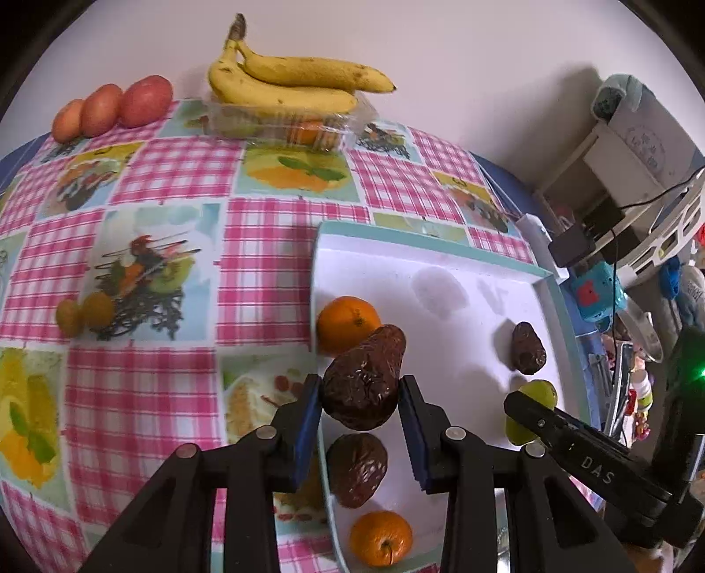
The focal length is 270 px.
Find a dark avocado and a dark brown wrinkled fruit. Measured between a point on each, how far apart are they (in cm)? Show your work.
Dark avocado: pixel (527, 349), depth ~ 20.3 cm
Dark brown wrinkled fruit: pixel (361, 382), depth ~ 10.4 cm
Gap in the image plane ~ 14.8 cm
Depth gap = 20.3 - 10.4 = 9.9 cm
Straight-line distance = sqrt(gap in the image plane**2 + depth gap**2) = sqrt(14.8**2 + 9.9**2) = 17.8 cm
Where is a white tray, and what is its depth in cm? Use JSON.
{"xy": [456, 299], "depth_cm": 22.9}
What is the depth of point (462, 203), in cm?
30.4
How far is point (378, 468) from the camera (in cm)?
12.3
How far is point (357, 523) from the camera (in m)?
0.118
